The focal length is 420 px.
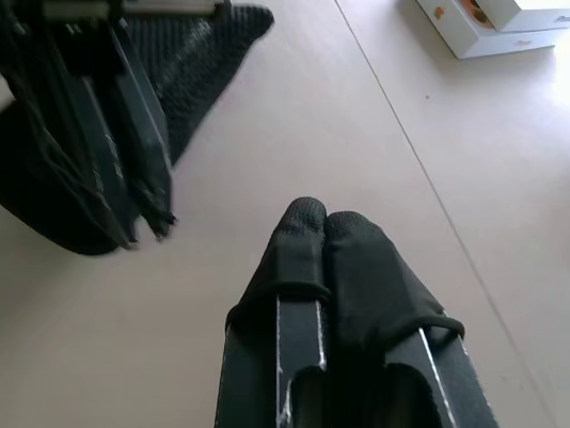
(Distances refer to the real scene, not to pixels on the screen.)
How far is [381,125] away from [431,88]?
0.261ft

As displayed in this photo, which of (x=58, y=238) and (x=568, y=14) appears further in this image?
(x=568, y=14)

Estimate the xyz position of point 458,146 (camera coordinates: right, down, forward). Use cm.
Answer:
(13.3, -5.2, 32.6)

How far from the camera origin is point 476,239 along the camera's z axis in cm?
29.1

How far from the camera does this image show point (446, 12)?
1.161ft

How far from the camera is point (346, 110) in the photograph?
29.2 centimetres

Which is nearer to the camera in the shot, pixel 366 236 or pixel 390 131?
pixel 366 236

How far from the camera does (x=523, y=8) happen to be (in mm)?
321

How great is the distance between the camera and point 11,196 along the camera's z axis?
15.7 cm

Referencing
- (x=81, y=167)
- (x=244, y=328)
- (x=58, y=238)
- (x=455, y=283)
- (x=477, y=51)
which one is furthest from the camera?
(x=477, y=51)

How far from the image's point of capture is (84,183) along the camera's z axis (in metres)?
0.12

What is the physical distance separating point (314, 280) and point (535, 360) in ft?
0.86

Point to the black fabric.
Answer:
[203,53]

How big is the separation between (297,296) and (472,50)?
0.36 metres

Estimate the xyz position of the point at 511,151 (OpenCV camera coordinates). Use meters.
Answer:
(0.188, -0.053, 0.352)

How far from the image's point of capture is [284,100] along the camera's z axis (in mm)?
269

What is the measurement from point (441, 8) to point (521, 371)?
0.29 metres

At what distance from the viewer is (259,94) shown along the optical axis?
0.26m
